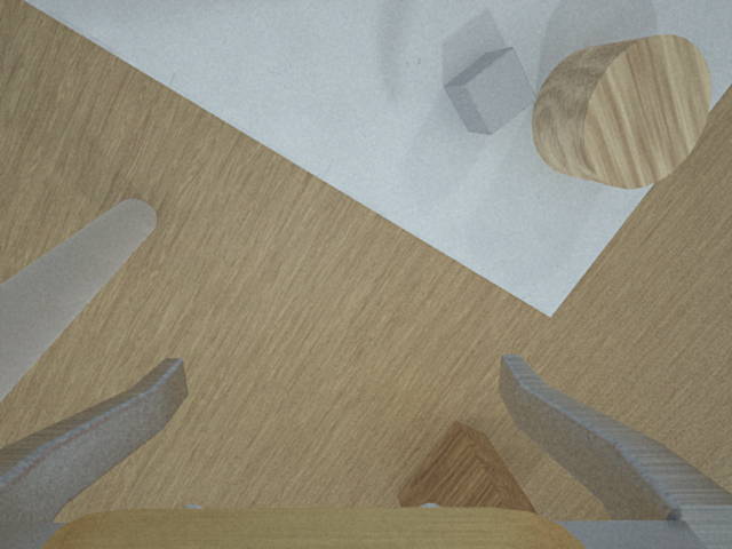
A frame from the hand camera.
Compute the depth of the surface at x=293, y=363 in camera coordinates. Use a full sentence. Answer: The depth of the surface at x=293, y=363 is 1.22 metres.
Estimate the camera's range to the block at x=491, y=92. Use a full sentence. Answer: The estimated depth of the block at x=491, y=92 from the camera is 0.17 metres.
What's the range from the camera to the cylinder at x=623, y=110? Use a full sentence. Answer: In this image, the depth of the cylinder at x=623, y=110 is roughly 0.17 metres.
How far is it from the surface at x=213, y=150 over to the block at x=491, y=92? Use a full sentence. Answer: The direct distance between the surface at x=213, y=150 and the block at x=491, y=92 works out to 0.92 metres.
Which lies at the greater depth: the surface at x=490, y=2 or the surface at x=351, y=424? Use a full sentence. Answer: Of the surface at x=490, y=2 and the surface at x=351, y=424, the one with the larger depth is the surface at x=351, y=424.
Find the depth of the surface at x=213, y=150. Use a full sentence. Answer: Looking through the camera, the surface at x=213, y=150 is about 0.97 metres away.
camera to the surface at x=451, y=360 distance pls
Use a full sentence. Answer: The surface at x=451, y=360 sits 1.34 metres from the camera.
